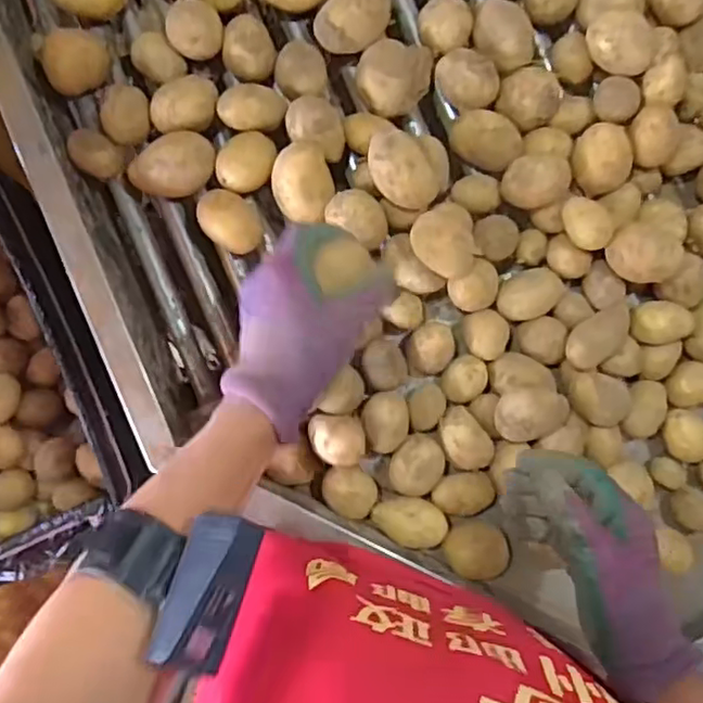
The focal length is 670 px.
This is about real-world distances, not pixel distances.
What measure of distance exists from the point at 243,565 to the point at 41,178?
0.343m

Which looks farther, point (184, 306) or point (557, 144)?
point (184, 306)

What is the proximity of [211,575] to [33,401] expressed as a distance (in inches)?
21.57

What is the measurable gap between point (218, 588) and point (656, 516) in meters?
0.405

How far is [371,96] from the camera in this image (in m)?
0.518

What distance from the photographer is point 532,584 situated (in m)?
0.552

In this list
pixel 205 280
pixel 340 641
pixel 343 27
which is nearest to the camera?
pixel 340 641

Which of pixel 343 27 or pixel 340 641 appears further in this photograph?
pixel 343 27

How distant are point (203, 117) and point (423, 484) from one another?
33.3 centimetres

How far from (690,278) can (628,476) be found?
0.162 m

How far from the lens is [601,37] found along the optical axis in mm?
502

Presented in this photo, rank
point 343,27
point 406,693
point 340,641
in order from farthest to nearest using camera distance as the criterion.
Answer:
point 343,27 → point 340,641 → point 406,693

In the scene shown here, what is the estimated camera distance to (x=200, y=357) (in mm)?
557

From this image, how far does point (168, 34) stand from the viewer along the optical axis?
0.508 m

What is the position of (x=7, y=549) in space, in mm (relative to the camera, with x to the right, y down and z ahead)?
(-334, 190, 655)

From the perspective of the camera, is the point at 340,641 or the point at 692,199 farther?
the point at 692,199

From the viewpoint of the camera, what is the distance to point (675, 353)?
539mm

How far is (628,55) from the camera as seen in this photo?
19.51 inches

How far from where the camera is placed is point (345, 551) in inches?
18.76

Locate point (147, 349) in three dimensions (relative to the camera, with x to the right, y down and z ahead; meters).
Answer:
(-0.163, -0.002, 0.533)

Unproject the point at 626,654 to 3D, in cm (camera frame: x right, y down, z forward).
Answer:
(15.9, 17.4, 40.4)

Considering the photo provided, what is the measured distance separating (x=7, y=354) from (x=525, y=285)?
594 millimetres

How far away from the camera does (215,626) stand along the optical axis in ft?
1.024
